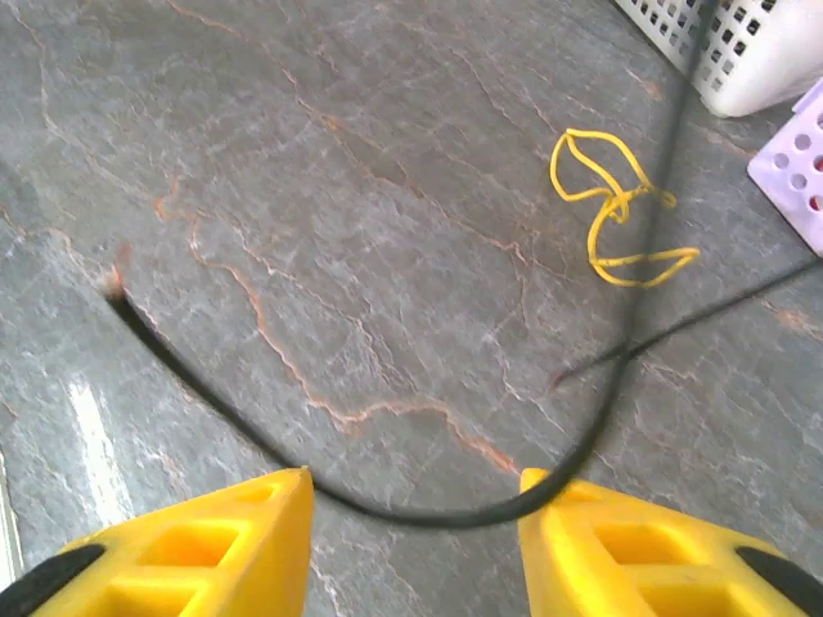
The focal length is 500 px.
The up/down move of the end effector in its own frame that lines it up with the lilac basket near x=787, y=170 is 2 cm up.
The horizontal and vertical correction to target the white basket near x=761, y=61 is 18 cm right and 7 cm up.
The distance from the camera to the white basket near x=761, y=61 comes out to 27 cm.
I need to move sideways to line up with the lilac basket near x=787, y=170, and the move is 20 cm right.
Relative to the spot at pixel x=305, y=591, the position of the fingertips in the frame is higher.
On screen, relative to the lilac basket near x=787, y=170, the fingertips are lower.
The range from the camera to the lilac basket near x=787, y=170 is 27 cm.
